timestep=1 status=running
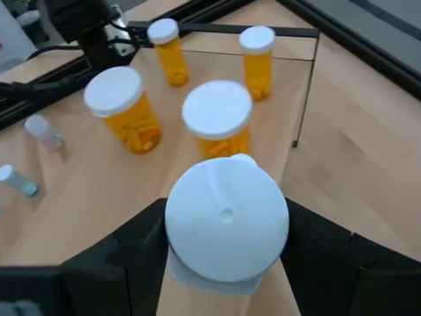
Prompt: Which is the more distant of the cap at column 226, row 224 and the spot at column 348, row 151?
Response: spot at column 348, row 151

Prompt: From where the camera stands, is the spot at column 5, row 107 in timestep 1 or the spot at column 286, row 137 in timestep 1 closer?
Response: spot at column 286, row 137 in timestep 1

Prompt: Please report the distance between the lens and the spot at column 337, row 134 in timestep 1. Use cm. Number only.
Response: 40.0

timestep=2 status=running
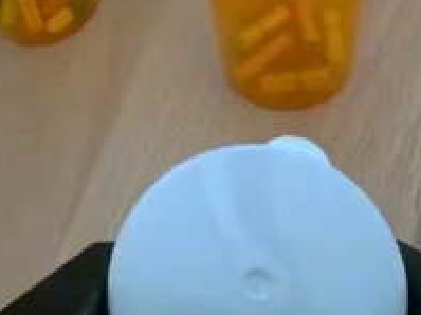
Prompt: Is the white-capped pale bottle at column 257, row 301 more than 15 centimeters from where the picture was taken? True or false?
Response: False.

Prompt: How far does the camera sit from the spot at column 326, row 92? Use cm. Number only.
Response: 19.2

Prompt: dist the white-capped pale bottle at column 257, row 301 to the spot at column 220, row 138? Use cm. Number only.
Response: 11.1

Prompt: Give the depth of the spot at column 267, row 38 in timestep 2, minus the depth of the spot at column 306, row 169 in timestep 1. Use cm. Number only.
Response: -21.3

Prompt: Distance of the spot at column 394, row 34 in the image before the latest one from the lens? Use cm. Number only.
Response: 163.1

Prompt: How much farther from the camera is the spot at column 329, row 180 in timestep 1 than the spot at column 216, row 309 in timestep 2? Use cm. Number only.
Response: 28.1

